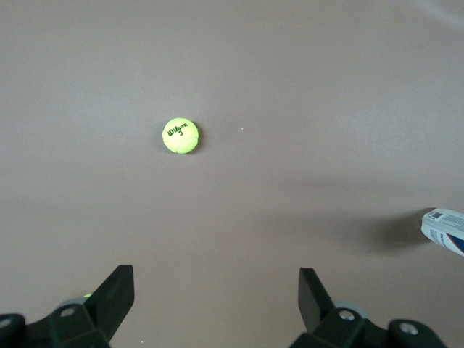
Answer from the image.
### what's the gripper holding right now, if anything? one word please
nothing

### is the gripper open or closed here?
it's open

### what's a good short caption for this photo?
tennis ball on a plain grey surface

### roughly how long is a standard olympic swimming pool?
an olympic swimming pool is 50 metres long.

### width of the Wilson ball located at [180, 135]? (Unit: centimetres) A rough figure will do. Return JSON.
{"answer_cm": 7}

